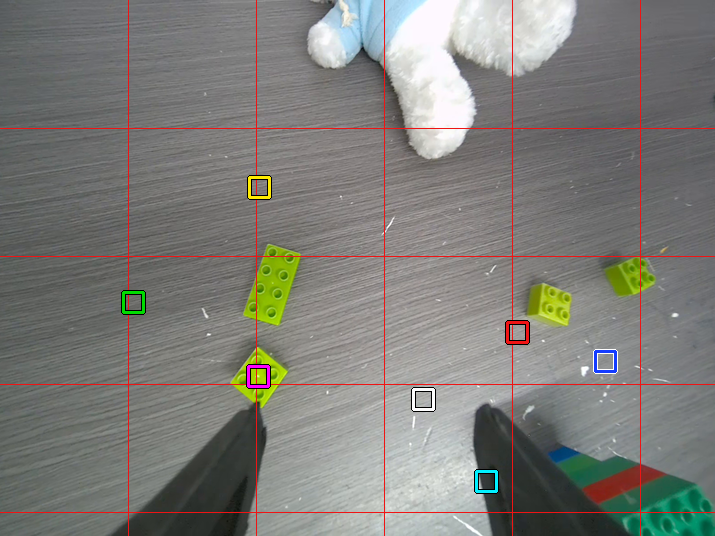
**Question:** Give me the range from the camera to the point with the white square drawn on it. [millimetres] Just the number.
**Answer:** 273

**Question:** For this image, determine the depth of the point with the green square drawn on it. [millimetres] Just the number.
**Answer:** 260

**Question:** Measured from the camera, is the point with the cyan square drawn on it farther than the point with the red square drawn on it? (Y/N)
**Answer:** N

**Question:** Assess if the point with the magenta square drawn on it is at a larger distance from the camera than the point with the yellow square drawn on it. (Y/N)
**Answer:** N

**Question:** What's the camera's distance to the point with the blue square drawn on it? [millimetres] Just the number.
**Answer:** 305

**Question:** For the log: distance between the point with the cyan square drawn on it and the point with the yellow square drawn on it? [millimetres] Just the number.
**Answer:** 284

